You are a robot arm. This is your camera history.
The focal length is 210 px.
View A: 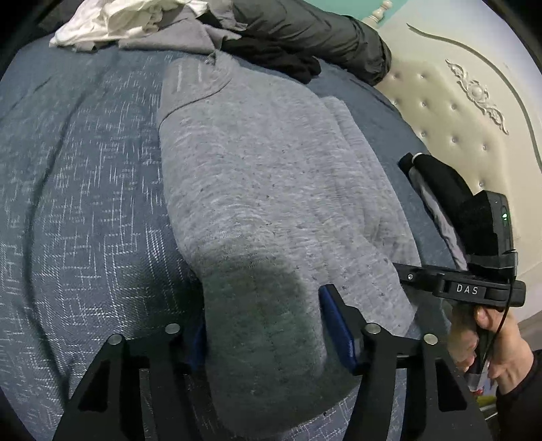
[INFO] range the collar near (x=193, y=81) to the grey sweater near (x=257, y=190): 11.6 centimetres
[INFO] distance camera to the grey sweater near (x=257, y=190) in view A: 11.6 centimetres
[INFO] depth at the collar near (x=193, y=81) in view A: 13.1 centimetres
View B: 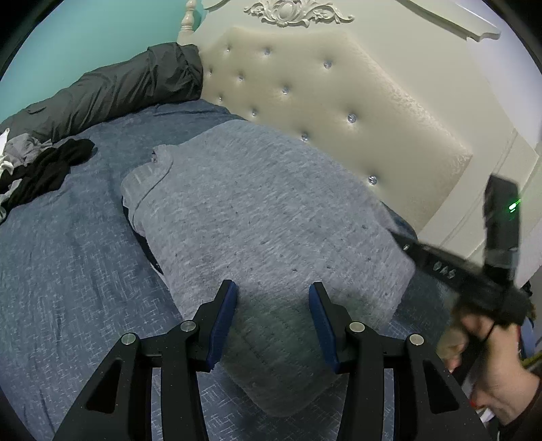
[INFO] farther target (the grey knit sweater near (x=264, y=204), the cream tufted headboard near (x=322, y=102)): the cream tufted headboard
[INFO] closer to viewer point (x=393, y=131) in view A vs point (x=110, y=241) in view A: point (x=110, y=241) in view A
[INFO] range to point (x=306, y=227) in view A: 12.7 centimetres
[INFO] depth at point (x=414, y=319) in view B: 22.7 centimetres
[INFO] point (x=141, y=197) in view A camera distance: 11.6 centimetres
